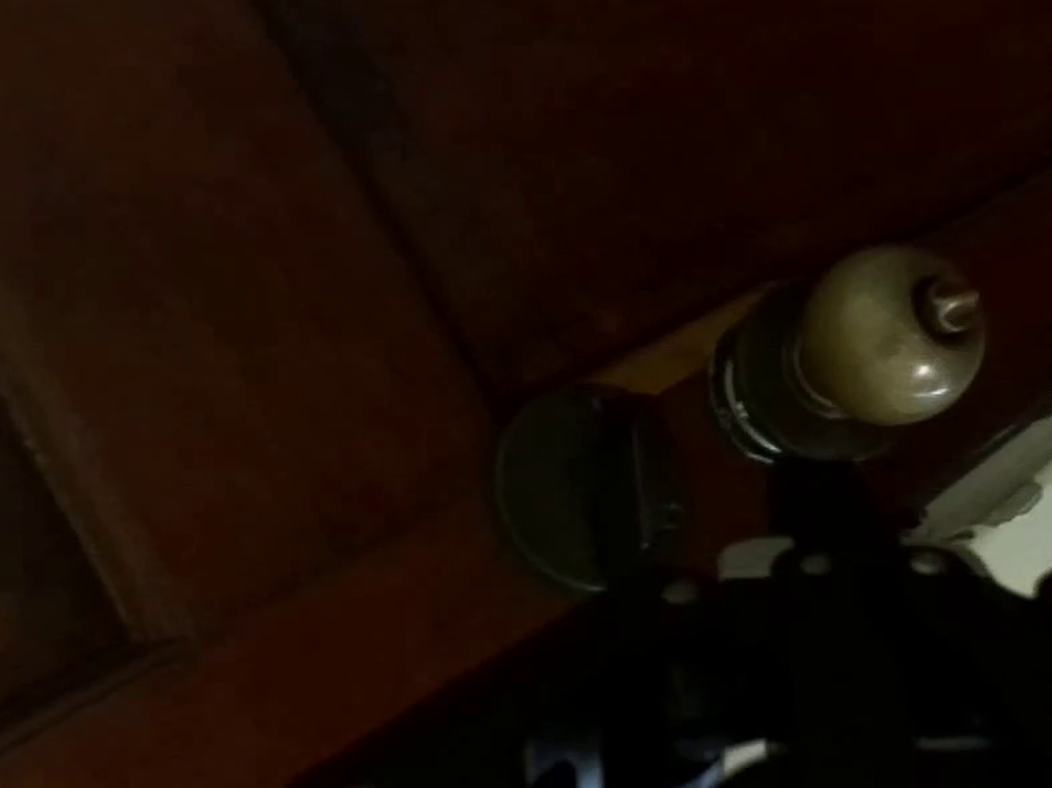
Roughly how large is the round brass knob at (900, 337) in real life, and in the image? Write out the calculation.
Actual span ≈ 5.1 cm
Edge pixels: (803, 316), (982, 355)
Apparent span = √((982 − 803)² + (355 − 316)²) = 183 px
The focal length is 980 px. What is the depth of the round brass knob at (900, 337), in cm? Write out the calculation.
Depth = focal length × actual span ÷ apparent span = 980 × 5.1 ÷ 183 = 27.3 cm
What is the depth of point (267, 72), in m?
0.292
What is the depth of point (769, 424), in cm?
30.7
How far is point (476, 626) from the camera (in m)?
0.262
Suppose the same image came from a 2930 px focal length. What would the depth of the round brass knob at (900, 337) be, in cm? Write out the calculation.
Depth = focal length × actual span ÷ apparent span = 2930 × 5.1 ÷ 183 = 81.7 cm
